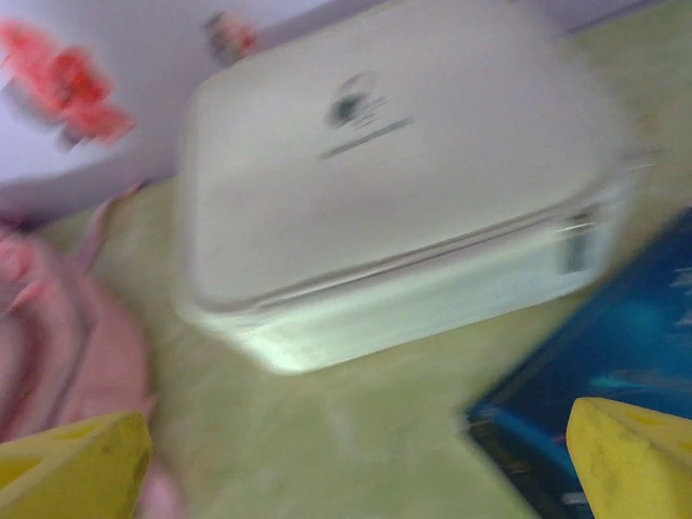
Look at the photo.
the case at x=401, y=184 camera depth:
22.5 centimeters.
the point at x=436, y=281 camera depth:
21.6 centimeters.
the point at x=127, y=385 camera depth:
29.7 centimeters.
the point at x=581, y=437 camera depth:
8.9 centimeters.
